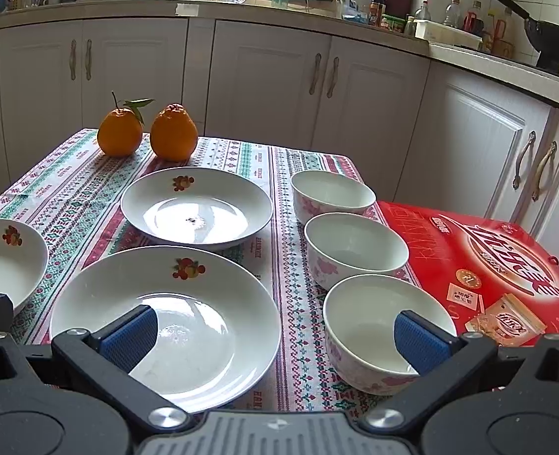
A straight line from the surface at 288,119 to the surface at 440,31 would be 655 mm long.
The camera sees the surface at 440,31 at a depth of 1103 mm.
The estimated depth of the surface at 36,39 from the camera is 963 mm.
The straight-line distance between the surface at 10,279 and the surface at 36,39 is 1135 mm.
For the surface at 10,279 versus the surface at 227,73, the deeper object is the surface at 227,73.
